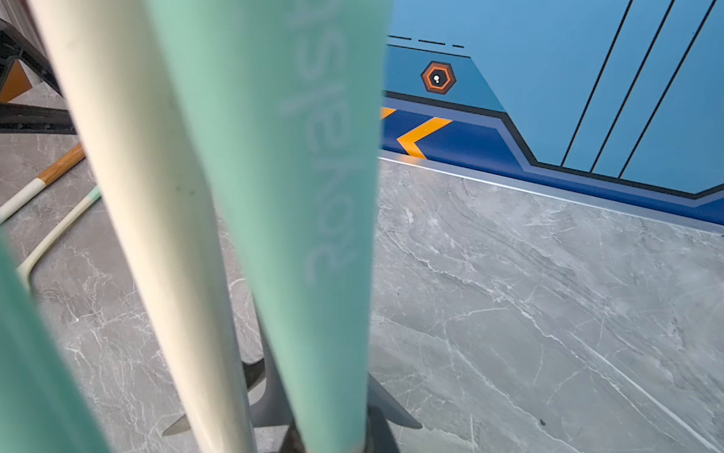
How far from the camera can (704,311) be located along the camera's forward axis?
0.466 meters

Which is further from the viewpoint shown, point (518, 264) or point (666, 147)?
point (666, 147)

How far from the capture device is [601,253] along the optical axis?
0.512 m

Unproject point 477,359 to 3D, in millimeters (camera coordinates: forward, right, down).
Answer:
(412, 108, 116)

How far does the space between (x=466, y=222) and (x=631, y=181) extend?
24.5 centimetres

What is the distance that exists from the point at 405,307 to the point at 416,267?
55mm

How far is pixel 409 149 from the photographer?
65.0 centimetres

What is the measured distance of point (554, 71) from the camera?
51.5 centimetres

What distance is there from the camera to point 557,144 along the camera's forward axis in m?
0.577

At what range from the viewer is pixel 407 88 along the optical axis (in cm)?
58.4

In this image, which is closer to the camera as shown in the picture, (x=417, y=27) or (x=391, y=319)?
(x=391, y=319)

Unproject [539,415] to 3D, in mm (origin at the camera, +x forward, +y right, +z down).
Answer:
(381, 152, 152)

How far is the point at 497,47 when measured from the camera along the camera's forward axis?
0.515 m

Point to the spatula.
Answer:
[273,89]

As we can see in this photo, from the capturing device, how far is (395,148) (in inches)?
25.83

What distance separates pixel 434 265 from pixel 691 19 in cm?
36.6

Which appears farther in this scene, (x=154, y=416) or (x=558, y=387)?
(x=558, y=387)

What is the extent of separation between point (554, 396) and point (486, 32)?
1.263 ft
